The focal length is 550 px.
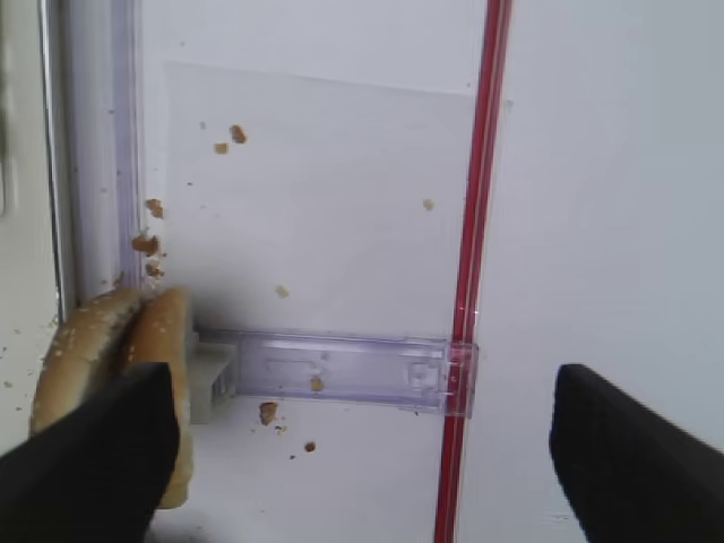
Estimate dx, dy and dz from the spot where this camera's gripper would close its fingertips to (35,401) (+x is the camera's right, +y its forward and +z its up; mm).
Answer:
(-113, 72, -17)

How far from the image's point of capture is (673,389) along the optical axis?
0.904 ft

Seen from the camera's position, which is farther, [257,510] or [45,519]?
[257,510]

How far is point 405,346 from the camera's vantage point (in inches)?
10.84

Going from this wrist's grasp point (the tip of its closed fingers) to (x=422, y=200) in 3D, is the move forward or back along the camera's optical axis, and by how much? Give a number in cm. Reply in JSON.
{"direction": "forward", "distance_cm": 14.0}

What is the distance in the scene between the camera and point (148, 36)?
0.248 meters

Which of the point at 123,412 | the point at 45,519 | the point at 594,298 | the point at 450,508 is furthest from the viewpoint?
the point at 450,508

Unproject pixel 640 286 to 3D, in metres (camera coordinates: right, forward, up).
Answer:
(0.131, 0.265, -0.015)

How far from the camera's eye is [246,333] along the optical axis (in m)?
0.277

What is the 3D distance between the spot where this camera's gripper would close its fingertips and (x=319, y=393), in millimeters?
169

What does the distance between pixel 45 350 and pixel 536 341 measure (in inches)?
9.68

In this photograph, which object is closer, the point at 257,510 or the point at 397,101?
the point at 397,101

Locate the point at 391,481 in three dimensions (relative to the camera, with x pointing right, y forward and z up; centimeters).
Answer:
(1.4, 29.2, -11.9)

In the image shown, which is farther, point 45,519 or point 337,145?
point 337,145

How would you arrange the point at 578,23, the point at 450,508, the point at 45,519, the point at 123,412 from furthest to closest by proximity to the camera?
the point at 450,508 → the point at 578,23 → the point at 123,412 → the point at 45,519

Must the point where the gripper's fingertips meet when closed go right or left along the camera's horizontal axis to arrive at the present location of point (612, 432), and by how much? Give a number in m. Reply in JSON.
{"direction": "right", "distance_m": 0.042}

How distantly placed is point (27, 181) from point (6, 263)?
43 mm

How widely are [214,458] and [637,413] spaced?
0.249m

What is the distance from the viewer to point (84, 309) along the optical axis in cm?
20.6

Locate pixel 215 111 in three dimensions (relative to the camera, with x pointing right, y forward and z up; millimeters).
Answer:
(-69, 254, 66)

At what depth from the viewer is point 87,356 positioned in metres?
0.191

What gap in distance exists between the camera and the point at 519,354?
274 millimetres

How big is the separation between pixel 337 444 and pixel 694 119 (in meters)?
0.229

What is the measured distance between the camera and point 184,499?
0.221 metres

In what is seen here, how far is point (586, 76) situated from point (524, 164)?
0.149 ft

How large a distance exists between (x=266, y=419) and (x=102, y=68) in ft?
0.609

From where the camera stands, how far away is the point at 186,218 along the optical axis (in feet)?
0.871
